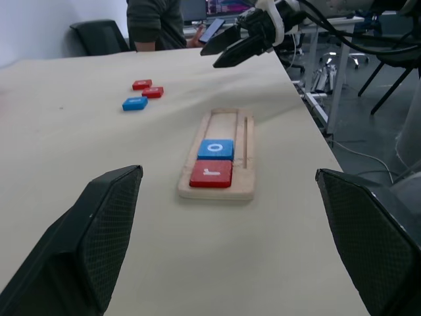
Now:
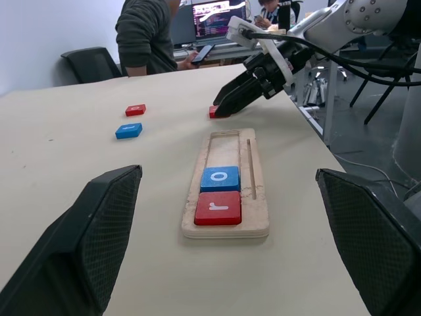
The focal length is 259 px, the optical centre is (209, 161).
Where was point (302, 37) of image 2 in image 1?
moved
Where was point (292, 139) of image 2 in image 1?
[287, 119]
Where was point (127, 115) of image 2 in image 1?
[133, 89]
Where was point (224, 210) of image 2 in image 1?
[216, 176]
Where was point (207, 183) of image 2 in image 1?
[204, 152]
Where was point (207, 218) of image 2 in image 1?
[201, 181]
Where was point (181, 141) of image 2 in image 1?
[184, 116]
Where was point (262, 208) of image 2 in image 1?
[250, 176]
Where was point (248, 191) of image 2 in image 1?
[240, 161]
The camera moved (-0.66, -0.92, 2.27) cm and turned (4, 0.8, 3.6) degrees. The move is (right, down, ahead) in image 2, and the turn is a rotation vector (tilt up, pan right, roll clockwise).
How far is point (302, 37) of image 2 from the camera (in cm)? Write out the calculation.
In image 1: it moved, so can't triangulate
Depth by eye ≈ 31.8 cm
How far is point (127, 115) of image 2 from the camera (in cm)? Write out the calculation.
In image 1: (133, 89)
Lens distortion: small
Corrected for the turn = (133, 89) rotated by (-4, -0.8, -3.6) degrees = (127, 113)
Shift in y = 113 - 115 = -2 px, too small to triangulate
Depth by eye ≈ 44.4 cm
